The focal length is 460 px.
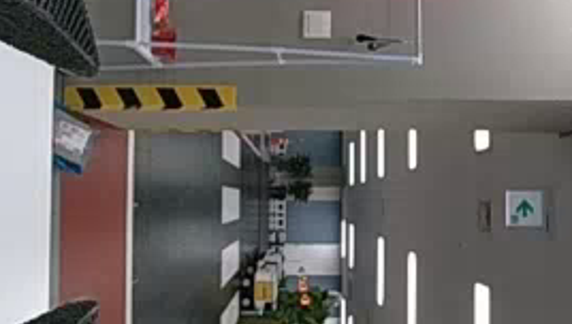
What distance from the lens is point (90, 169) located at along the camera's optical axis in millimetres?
2468

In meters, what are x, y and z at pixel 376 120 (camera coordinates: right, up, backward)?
(0.488, 0.221, -2.514)

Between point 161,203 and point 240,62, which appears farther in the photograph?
point 161,203

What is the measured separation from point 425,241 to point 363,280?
3.735 meters

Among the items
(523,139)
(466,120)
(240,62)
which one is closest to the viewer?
(240,62)

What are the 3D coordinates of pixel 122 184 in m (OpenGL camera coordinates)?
(-1.038, -0.145, -2.922)

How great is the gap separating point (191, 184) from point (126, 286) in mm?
1932

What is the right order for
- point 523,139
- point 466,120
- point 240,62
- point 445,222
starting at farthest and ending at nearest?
point 445,222 → point 523,139 → point 466,120 → point 240,62

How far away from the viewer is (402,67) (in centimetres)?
207.9

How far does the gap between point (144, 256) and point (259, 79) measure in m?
1.863

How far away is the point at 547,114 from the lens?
2299 millimetres

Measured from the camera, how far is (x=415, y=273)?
6213 mm

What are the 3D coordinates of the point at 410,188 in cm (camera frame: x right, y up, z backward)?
(177.8, -38.7, -660.6)

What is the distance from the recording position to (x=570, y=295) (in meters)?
2.678

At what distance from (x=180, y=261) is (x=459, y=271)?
2746 millimetres

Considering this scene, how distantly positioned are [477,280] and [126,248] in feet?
9.897

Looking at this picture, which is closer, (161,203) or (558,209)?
(558,209)

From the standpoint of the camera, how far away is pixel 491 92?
2058 mm

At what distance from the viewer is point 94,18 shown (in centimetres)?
214.2

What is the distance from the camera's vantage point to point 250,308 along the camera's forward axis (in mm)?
8756

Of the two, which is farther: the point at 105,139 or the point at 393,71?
the point at 105,139

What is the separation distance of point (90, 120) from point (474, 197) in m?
3.296

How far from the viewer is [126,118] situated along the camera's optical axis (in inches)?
99.35
